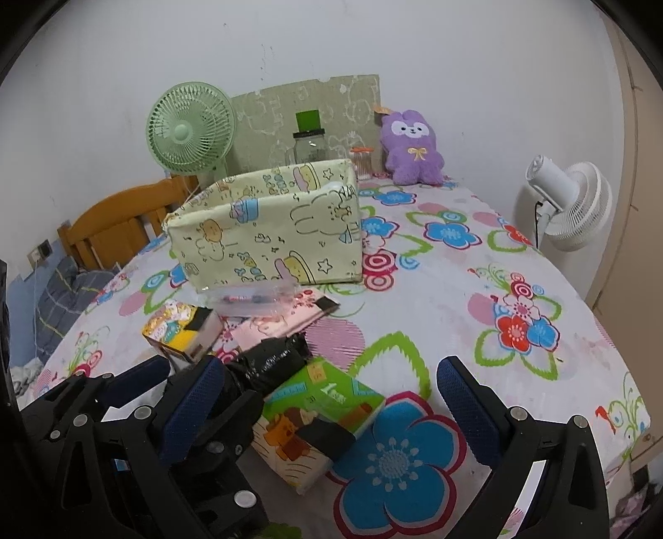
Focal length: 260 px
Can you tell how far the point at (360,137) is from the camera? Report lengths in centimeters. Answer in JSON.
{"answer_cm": 62.1}
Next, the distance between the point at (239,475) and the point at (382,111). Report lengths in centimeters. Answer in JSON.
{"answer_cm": 69.8}
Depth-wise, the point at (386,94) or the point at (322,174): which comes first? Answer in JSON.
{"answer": "point at (322,174)"}
